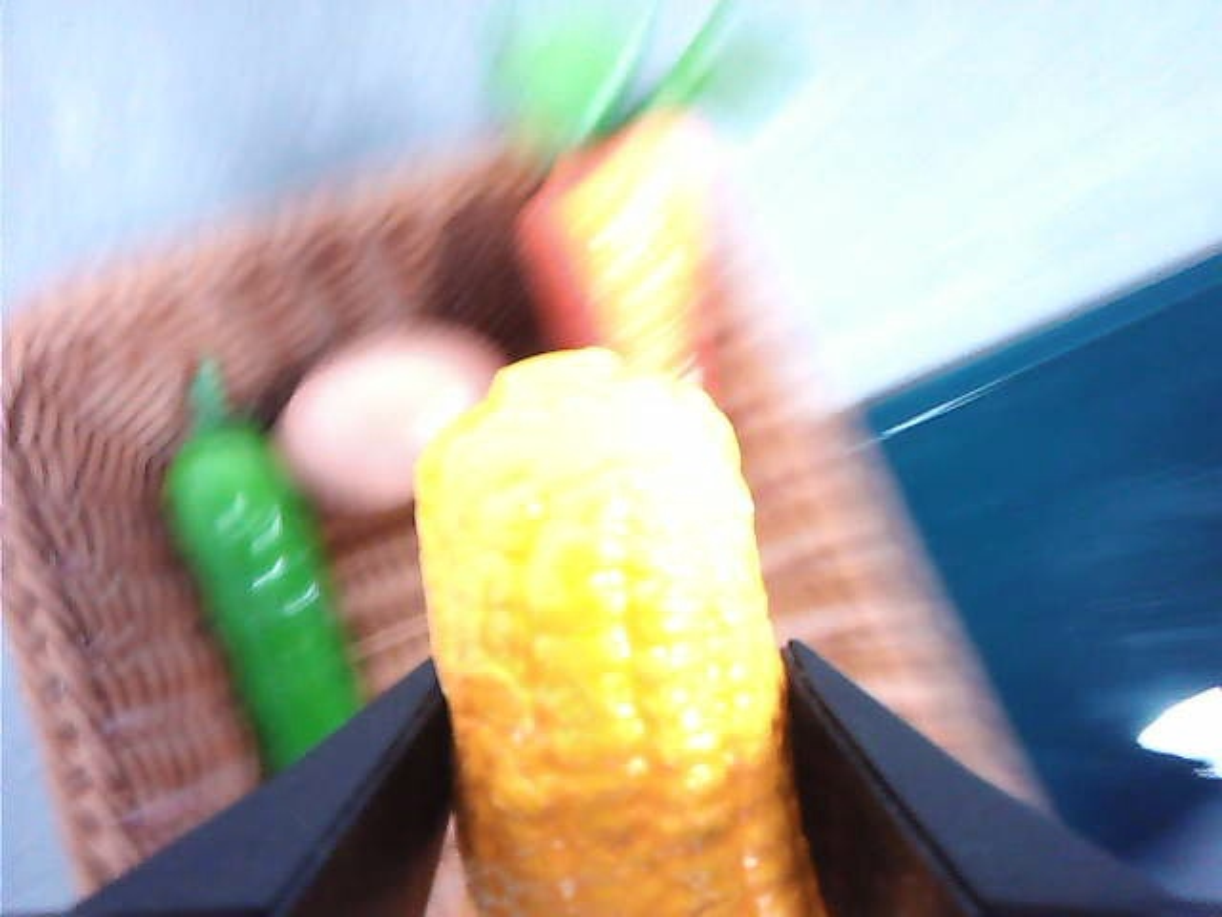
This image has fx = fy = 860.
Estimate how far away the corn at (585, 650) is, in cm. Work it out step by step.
Real span ≈ 3.9 cm
Endpoints: (439, 675), (770, 620)
Apparent span = √((770 - 439)² + (675 - 620)²) = 336 px
Distance = focal length · real span / apparent span = 860 · 3.9 / 336 = 10.0 cm
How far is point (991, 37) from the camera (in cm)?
33.0
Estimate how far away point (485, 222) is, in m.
0.237
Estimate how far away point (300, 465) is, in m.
0.230
